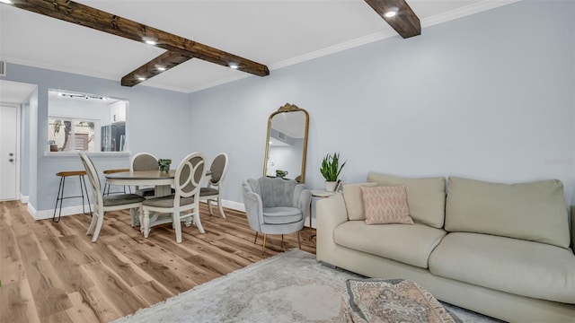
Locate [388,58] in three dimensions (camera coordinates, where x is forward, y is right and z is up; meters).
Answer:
(3.18, 1.19, 1.21)

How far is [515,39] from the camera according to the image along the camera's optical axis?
243 centimetres

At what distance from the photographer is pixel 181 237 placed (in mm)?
3387

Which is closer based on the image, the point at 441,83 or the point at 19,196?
the point at 441,83

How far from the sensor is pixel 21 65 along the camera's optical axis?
4160 millimetres

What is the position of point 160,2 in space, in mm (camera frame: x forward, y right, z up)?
(2551, -1199, 1504)

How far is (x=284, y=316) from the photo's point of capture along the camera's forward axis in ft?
6.03

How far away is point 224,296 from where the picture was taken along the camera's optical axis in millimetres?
2084

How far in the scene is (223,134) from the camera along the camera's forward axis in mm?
5391

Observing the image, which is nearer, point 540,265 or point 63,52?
point 540,265

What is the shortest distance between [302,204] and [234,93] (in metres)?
2.92

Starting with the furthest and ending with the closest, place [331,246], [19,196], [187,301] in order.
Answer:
1. [19,196]
2. [331,246]
3. [187,301]

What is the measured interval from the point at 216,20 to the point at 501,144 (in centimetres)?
308

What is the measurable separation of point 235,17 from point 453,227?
2926mm

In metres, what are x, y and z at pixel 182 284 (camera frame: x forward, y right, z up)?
(2.29, -0.89, -1.04)

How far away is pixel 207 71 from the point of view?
477 cm

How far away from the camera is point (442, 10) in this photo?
2.69 m

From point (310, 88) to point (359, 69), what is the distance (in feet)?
2.57

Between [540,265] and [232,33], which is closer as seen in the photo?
[540,265]

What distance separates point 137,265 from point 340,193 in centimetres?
217

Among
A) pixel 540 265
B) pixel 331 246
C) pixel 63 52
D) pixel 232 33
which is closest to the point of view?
pixel 540 265

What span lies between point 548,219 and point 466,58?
160 centimetres

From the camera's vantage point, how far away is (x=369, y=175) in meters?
3.12
